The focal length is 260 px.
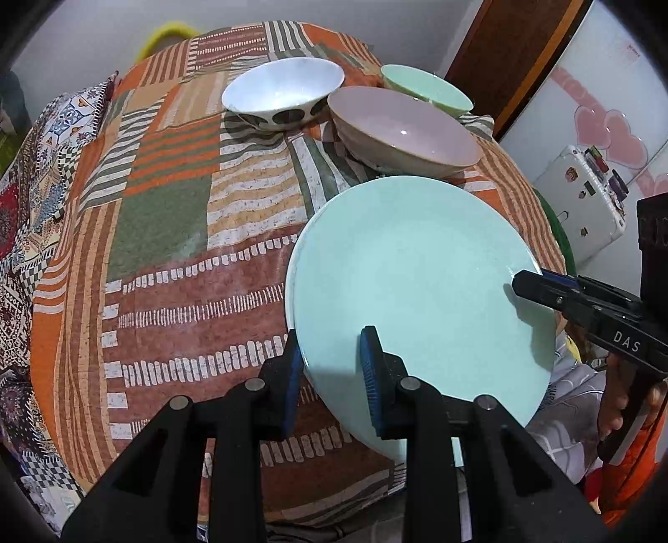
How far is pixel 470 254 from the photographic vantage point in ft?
0.53

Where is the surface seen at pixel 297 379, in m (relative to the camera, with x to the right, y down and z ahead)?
(-0.014, 0.041, 0.090)

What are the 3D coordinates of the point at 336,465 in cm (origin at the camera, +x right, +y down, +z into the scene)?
(0.1, 11.9, 12.4)

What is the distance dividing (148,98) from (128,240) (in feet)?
1.31

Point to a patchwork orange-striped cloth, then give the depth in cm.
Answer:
[167,234], 18.7 cm

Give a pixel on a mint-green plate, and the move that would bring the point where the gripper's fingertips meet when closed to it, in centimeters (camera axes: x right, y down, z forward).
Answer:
(418, 284), offset (5.1, -2.6, 2.0)

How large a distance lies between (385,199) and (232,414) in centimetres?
14.6

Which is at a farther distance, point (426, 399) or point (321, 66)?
point (321, 66)

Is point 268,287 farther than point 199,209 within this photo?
No

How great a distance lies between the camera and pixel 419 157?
0.552 feet

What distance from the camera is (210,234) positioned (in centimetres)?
18.9

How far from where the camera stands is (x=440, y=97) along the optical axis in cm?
31.7

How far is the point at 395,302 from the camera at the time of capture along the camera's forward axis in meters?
0.14

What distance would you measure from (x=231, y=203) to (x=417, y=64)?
2304 mm

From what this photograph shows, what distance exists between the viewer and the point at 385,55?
139.2 centimetres

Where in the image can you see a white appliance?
(585,201)

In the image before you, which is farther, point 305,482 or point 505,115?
point 505,115

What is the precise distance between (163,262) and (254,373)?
0.381ft

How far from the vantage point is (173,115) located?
264 millimetres

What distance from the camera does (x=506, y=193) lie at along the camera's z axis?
24.5 cm

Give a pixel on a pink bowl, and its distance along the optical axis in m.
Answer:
[405,130], 0.253 m

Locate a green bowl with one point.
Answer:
(426, 90)
